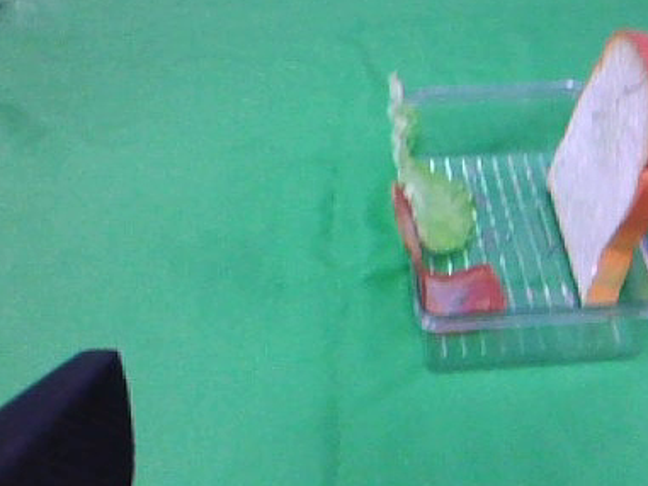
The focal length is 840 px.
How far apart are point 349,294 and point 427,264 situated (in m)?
0.05

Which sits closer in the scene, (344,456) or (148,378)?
(344,456)

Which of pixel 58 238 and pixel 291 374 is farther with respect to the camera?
pixel 58 238

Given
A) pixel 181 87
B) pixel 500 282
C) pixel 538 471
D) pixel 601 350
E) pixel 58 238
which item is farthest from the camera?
pixel 181 87

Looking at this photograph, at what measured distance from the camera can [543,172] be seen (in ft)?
1.84

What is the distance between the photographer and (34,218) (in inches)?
21.96

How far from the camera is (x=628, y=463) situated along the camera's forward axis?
41.9 centimetres

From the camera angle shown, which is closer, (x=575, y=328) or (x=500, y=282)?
(x=575, y=328)

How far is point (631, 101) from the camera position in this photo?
427 mm

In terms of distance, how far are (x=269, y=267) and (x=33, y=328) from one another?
0.14 meters

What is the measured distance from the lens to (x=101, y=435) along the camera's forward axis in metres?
0.11

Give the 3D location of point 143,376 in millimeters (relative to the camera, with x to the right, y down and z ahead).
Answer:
(-96, 71, 471)

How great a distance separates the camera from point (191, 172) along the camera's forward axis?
579 millimetres

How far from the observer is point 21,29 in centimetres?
70.8

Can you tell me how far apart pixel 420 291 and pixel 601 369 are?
0.365 feet

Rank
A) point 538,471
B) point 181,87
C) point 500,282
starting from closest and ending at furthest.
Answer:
point 538,471 < point 500,282 < point 181,87

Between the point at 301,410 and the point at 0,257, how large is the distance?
0.22 meters

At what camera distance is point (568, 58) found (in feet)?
2.13

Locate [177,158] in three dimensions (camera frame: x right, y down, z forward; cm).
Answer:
(-10.0, -5.9, 58.9)

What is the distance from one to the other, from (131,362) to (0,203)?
6.49 inches

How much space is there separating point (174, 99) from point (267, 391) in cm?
26.9

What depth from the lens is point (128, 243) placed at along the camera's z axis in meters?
0.54

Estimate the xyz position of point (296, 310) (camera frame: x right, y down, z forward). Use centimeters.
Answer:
(-1.5, 3.9, 49.5)
